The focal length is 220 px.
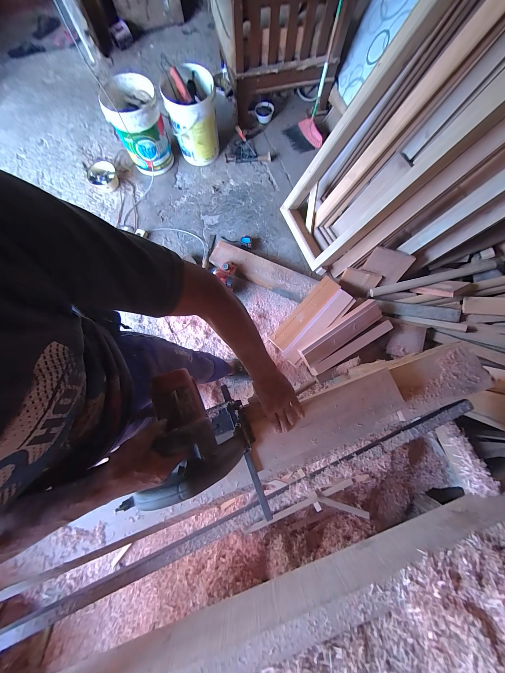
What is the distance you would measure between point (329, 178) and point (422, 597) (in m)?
1.752

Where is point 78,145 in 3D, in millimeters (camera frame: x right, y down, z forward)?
(-1183, -1299, 1508)

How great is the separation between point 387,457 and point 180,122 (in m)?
1.994

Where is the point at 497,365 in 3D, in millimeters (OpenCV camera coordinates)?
(1145, 135, 1038)

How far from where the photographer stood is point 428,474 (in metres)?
0.970

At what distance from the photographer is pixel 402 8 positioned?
1.150 m

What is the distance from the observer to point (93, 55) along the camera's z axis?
4.943ft

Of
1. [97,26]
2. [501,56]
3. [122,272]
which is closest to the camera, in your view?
[122,272]

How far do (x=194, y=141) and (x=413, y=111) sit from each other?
1131 mm

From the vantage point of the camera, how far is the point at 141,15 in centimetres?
155.4

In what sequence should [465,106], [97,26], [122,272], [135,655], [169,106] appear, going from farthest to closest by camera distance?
[97,26], [169,106], [465,106], [135,655], [122,272]

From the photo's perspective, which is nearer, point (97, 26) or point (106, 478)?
point (106, 478)

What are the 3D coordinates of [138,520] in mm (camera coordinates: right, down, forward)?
(-283, 458, 550)

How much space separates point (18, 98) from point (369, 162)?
7.863 ft

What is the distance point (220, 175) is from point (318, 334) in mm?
1294

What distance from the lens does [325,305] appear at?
4.042 feet

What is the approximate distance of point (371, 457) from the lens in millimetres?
657

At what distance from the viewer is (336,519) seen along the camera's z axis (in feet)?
3.148

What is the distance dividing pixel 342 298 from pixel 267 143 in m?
1.265

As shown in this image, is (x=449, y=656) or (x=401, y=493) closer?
(x=449, y=656)

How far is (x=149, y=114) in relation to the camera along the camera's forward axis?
1210 millimetres

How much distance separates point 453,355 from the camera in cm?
63.6

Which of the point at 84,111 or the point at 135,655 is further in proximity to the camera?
the point at 84,111
